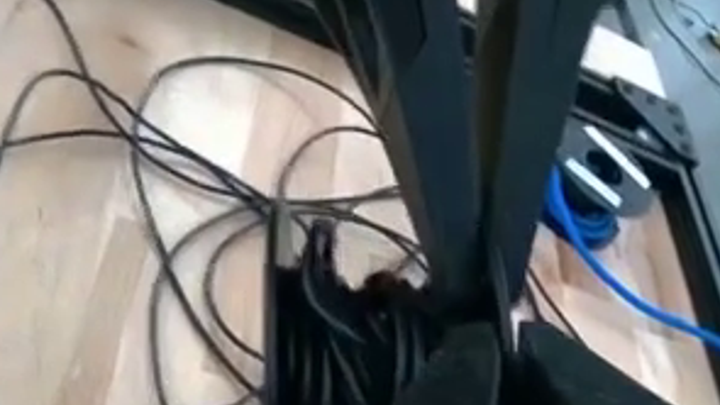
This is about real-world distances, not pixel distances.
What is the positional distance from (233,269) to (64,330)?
7.0 centimetres

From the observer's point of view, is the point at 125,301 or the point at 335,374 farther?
the point at 125,301

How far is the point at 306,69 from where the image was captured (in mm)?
426

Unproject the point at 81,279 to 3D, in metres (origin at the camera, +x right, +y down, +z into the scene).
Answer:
(-0.098, 0.028, 0.290)

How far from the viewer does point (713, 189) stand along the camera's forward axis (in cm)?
228.9

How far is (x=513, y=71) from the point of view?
0.390ft

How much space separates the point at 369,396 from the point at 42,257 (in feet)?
0.661

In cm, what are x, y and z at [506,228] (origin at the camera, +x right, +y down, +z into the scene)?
(2.3, 0.4, 11.9)

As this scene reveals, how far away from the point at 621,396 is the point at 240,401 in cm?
22.5

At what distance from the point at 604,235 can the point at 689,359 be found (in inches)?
3.22

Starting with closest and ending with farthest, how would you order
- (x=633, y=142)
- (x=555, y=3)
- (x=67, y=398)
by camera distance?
(x=555, y=3)
(x=67, y=398)
(x=633, y=142)

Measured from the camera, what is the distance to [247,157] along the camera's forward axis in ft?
1.199

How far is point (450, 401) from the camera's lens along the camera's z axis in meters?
0.077

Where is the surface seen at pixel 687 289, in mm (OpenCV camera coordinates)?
(195, 51, 450)

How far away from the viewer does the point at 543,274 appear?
15.79 inches

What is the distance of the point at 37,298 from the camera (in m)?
0.278

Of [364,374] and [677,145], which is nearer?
[364,374]

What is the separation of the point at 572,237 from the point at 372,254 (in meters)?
0.119

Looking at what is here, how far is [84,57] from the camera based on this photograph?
0.362 m

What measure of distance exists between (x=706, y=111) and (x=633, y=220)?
2.413 m

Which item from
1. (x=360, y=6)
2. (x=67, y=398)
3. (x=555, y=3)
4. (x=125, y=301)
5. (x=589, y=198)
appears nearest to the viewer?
(x=555, y=3)

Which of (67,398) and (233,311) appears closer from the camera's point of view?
(67,398)

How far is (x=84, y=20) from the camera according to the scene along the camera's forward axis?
0.376 metres
